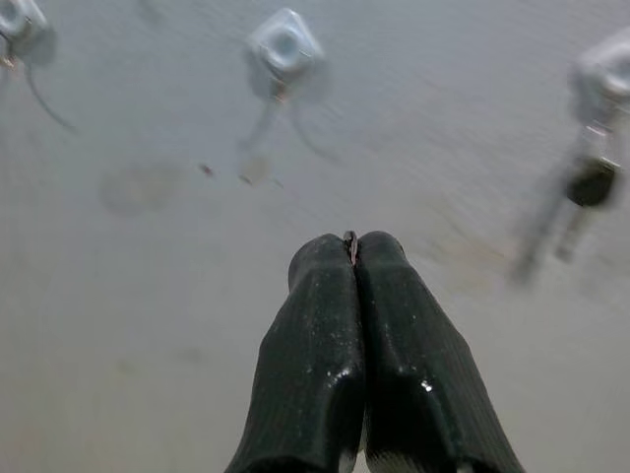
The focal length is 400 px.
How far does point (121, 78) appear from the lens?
34.1cm

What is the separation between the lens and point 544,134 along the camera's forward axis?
11.51 inches

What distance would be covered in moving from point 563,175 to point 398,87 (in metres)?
0.141

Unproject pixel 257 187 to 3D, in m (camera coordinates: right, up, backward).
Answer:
(-0.046, 0.037, -0.345)

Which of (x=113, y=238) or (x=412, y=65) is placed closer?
(x=412, y=65)

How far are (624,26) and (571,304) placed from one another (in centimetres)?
20.4

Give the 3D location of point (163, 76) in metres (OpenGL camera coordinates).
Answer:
(-0.122, 0.129, -0.334)

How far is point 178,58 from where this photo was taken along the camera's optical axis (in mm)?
328

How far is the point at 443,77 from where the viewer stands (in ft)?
0.977

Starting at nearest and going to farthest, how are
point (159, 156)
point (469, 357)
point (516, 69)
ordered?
point (469, 357) < point (516, 69) < point (159, 156)

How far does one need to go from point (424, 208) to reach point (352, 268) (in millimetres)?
258

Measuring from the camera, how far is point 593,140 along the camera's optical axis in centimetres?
28.6

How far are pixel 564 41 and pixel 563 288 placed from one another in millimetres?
185

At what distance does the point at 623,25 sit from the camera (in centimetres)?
26.5

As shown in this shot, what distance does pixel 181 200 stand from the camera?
36.1cm

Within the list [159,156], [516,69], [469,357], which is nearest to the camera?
[469,357]

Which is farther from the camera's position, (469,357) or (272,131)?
(272,131)

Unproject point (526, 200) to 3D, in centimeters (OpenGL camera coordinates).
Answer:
(16.8, 2.3, -30.7)

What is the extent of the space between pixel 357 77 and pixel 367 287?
26.9 cm

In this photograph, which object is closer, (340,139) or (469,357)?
(469,357)

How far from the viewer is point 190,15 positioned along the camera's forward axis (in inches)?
12.50

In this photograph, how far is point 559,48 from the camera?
277 millimetres

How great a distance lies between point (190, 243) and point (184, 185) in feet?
0.177
